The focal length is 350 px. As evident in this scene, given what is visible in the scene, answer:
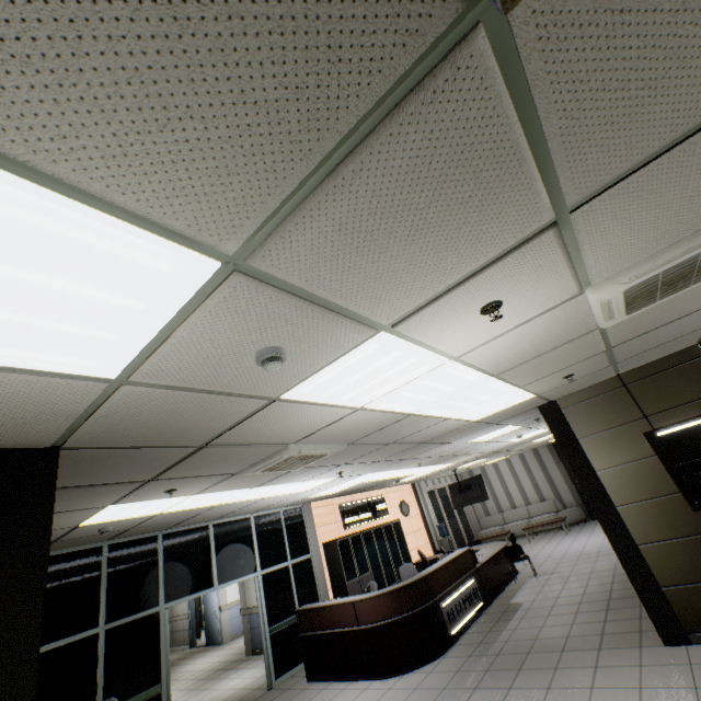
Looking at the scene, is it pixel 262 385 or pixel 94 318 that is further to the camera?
pixel 262 385

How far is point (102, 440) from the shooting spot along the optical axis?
92.2 inches

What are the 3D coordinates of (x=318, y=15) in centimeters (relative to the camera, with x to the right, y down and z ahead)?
(-7, -70, 73)

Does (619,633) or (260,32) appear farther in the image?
(619,633)

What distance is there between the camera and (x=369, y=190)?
3.78ft

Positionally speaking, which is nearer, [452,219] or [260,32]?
[260,32]

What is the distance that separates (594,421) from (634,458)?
673 millimetres

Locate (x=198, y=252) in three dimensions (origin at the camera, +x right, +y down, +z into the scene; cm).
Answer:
(-52, -34, 121)

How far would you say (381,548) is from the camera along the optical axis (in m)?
10.5

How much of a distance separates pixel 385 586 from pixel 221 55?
11.8 meters

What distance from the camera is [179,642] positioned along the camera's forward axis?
46.3 ft

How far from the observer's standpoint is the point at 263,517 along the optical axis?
8.74 m

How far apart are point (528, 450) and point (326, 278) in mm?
17973

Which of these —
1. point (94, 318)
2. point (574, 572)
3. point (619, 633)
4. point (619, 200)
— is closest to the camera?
point (94, 318)

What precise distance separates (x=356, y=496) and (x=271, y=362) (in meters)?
10.9

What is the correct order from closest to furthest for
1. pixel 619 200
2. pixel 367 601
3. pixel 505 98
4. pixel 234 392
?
pixel 505 98 < pixel 619 200 < pixel 234 392 < pixel 367 601

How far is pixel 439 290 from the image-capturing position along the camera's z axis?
5.98ft

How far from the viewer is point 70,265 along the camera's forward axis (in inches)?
43.3

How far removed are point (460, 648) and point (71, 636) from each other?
20.8 feet

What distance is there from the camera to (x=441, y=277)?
67.7 inches

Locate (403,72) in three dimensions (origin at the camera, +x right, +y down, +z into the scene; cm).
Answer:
(13, -69, 87)

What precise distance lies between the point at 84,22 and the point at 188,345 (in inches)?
46.7

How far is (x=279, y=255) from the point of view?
130cm
